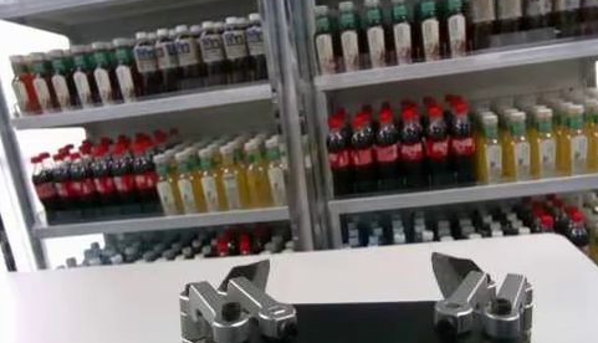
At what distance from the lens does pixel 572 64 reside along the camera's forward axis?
1289mm

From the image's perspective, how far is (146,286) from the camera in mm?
667

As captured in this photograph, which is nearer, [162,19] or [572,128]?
[572,128]

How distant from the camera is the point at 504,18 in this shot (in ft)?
3.448

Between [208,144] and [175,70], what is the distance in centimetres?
26.6

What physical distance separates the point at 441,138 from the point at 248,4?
0.806 meters

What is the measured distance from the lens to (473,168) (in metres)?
1.127

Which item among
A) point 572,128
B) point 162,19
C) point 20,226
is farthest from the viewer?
point 20,226

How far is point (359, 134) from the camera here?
3.844 feet

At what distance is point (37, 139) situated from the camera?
2.160 metres

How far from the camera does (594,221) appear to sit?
1.105 m

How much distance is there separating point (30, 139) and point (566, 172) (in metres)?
2.334

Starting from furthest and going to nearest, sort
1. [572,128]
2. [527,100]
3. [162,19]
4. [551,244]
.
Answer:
1. [162,19]
2. [527,100]
3. [572,128]
4. [551,244]

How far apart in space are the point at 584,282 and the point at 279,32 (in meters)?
0.859

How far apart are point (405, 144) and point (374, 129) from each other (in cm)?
11.1

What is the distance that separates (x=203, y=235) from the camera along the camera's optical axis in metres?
1.539

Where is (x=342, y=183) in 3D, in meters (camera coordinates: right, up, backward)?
(0.130, -0.035, -1.204)

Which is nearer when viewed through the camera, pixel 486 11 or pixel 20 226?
pixel 486 11

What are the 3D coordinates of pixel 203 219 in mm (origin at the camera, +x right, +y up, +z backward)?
(-287, -146, -1289)

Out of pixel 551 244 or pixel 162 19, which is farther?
pixel 162 19

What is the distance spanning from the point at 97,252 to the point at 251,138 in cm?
71.0

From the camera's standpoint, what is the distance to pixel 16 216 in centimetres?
226.8

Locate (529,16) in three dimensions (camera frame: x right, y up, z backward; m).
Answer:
(0.611, 0.412, -1.039)
